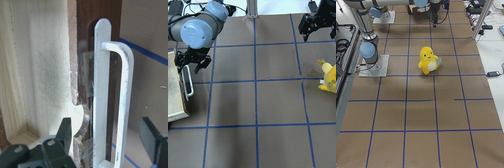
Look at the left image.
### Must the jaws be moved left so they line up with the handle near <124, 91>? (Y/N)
N

